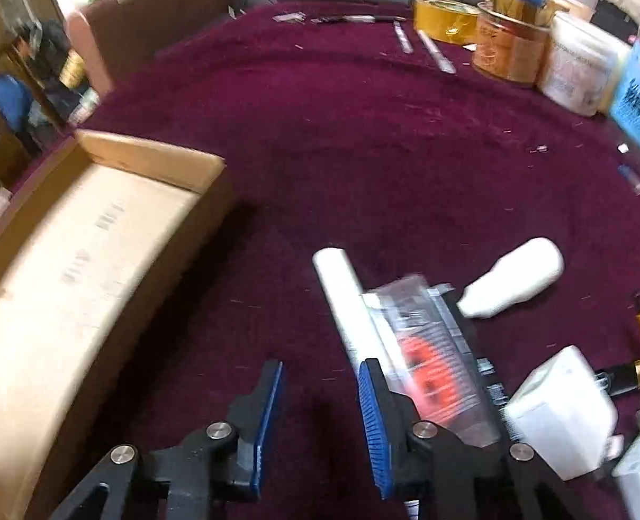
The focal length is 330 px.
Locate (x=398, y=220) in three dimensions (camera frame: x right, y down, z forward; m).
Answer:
(0.047, -0.024, 0.190)

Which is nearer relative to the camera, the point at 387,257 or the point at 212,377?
the point at 212,377

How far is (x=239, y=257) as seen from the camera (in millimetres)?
185

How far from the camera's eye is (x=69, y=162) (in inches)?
9.69

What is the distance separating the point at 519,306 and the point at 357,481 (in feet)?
0.405

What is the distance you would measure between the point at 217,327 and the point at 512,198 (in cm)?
20.5

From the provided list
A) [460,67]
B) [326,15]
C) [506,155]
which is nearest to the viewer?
[506,155]

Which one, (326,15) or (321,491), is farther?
(326,15)

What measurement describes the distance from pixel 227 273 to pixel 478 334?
0.139m

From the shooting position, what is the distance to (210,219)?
0.190m

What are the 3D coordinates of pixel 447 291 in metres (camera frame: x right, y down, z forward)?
(0.062, 0.015, 0.150)

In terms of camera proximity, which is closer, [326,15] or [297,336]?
[297,336]

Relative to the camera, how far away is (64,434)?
111 millimetres

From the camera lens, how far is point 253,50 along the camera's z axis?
0.362 m

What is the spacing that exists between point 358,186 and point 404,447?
0.550 ft

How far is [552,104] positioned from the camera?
263 millimetres

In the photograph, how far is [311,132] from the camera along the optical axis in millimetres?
244

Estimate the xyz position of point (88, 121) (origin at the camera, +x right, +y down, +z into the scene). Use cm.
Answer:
(-30.2, -18.9, 32.1)

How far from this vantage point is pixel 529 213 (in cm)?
18.7

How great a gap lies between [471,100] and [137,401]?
1.166 feet

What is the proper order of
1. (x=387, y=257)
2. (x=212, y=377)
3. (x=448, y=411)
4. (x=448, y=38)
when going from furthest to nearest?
(x=448, y=38) → (x=387, y=257) → (x=212, y=377) → (x=448, y=411)

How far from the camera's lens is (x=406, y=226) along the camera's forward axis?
0.188 meters

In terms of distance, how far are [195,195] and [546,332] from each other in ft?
0.689
